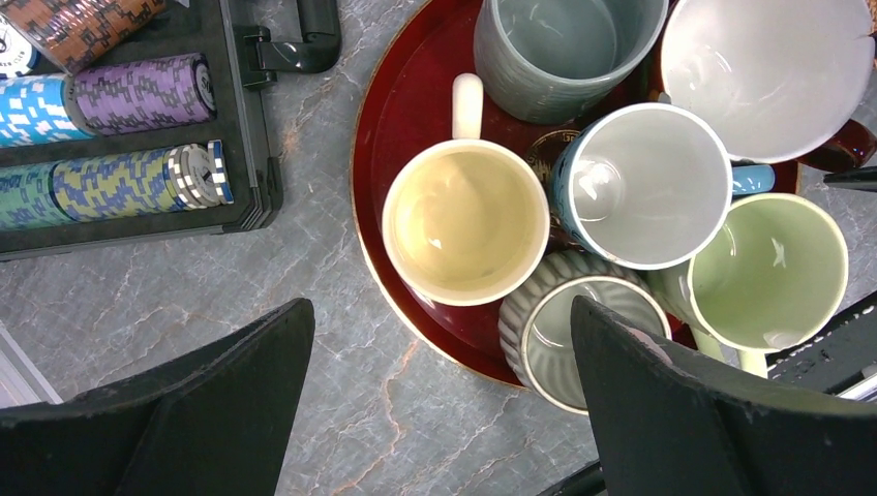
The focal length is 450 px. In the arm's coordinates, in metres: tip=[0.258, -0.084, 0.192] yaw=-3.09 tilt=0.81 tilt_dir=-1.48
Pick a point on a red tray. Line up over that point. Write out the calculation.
Red tray: at (403, 124)
Where the gripper would land: (451, 256)
Error right in the picture: about -0.033 m
Error up in the picture: about 0.095 m
Picture right, in the arm's axes = (cos(yaw), sin(yaw)) = (cos(-3.09), sin(-3.09)) = (-0.999, -0.052)
Picture up, in the arm's axes = (-sin(yaw), cos(yaw)) = (0.052, -0.999)
Move = error right * picture right + error up * picture up = -0.033 * (-0.999, -0.052) + 0.095 * (0.052, -0.999) = (0.038, -0.093) m
New position = tip + move = (0.258, -0.084) + (0.038, -0.093) = (0.296, -0.177) m
Length of the move = sqrt(0.038^2 + (-0.093)^2) = 0.100 m
Lined up before the move (within 0.02 m)? 0.100 >= 0.02, so no
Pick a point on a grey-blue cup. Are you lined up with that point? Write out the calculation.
Grey-blue cup: at (562, 49)
Where the gripper would land: (451, 256)
Error right in the picture: about 0.078 m
Error up in the picture: about 0.145 m
Picture right, in the arm's axes = (cos(yaw), sin(yaw)) = (cos(-3.09), sin(-3.09)) = (-0.999, -0.052)
Picture up, in the arm's axes = (-sin(yaw), cos(yaw)) = (0.052, -0.999)
Move = error right * picture right + error up * picture up = 0.078 * (-0.999, -0.052) + 0.145 * (0.052, -0.999) = (-0.070, -0.149) m
New position = tip + move = (0.258, -0.084) + (-0.070, -0.149) = (0.188, -0.233) m
Length of the move = sqrt((-0.070)^2 + (-0.149)^2) = 0.165 m
Lined up (within 0.02 m)? 0.165 >= 0.02, so no
